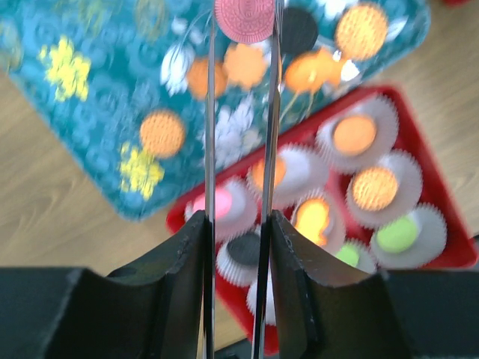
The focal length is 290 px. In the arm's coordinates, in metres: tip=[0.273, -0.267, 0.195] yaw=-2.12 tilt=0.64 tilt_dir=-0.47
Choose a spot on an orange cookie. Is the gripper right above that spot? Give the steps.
Orange cookie: pixel (162, 130)
Spot straight below the gripper: (248, 169)
Gap right in the image ≈ -0.092 m
Gap up in the image ≈ 0.032 m
Image right, in the arm's axes = (cos(yaw), sin(yaw)) = (cos(-2.12), sin(-2.12)) = (-0.522, -0.853)
Image up, in the arm's axes = (-sin(yaw), cos(yaw)) = (0.853, -0.522)
Move = gap right × image right + gap up × image up = -0.092 × (-0.522, -0.853) + 0.032 × (0.853, -0.522) = (0.075, 0.062) m
Target = tip + move = (0.273, -0.267) + (0.075, 0.062) = (0.348, -0.205) m
Length of the move = √(0.075² + 0.062²) = 0.097 m
Lined up (within 0.02 m)? 0.097 ≥ 0.02, so no
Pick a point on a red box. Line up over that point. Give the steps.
Red box: pixel (459, 254)
Spot straight below the gripper: (248, 169)
Gap right in the image ≈ 0.215 m
Gap up in the image ≈ -0.091 m
Image right, in the arm's axes = (cos(yaw), sin(yaw)) = (cos(-2.12), sin(-2.12)) = (-0.522, -0.853)
Image up, in the arm's axes = (-sin(yaw), cos(yaw)) = (0.853, -0.522)
Move = gap right × image right + gap up × image up = 0.215 × (-0.522, -0.853) + (-0.091) × (0.853, -0.522) = (-0.190, -0.136) m
Target = tip + move = (0.273, -0.267) + (-0.190, -0.136) = (0.083, -0.403) m
Length of the move = √((-0.190)² + (-0.136)²) = 0.234 m
Lined up before moving (within 0.02 m)? 0.234 ≥ 0.02, so no
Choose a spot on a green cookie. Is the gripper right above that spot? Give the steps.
Green cookie: pixel (398, 235)
Spot straight below the gripper: (248, 169)
Gap right in the image ≈ 0.168 m
Gap up in the image ≈ -0.086 m
Image right, in the arm's axes = (cos(yaw), sin(yaw)) = (cos(-2.12), sin(-2.12)) = (-0.522, -0.853)
Image up, in the arm's axes = (-sin(yaw), cos(yaw)) = (0.853, -0.522)
Move = gap right × image right + gap up × image up = 0.168 × (-0.522, -0.853) + (-0.086) × (0.853, -0.522) = (-0.161, -0.098) m
Target = tip + move = (0.273, -0.267) + (-0.161, -0.098) = (0.112, -0.365) m
Length of the move = √((-0.161)² + (-0.098)²) = 0.188 m
Lined up (within 0.02 m)? 0.188 ≥ 0.02, so no
